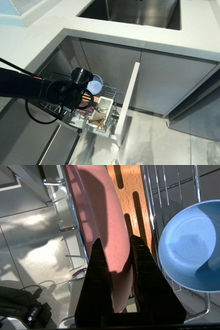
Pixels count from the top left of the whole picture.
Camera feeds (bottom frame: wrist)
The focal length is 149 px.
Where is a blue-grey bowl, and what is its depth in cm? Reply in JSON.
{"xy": [199, 245], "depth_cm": 22.6}
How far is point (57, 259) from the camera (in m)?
0.697
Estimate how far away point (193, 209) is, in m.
0.197
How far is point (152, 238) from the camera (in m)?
0.224
